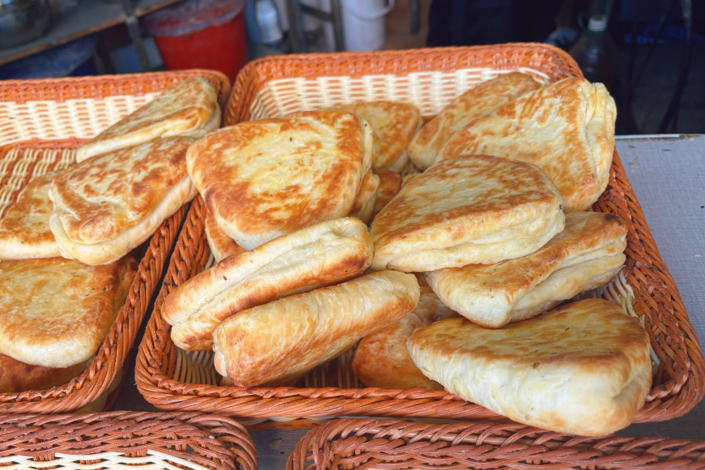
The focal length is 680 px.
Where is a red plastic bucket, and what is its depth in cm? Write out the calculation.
Pixel: (202, 31)
Endpoints: (154, 39), (244, 25)
Apparent size = √((244 - 154)² + (39 - 25)²) = 91 px
Actual size ≈ 27.6 cm
Distance = focal length · actual size / apparent size = 680 · 27.6 / 91 = 206.2 cm
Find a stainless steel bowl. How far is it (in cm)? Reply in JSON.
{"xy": [6, 18], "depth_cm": 175.1}
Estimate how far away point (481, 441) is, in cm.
64.5
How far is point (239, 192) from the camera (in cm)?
83.6
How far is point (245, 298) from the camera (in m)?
0.72
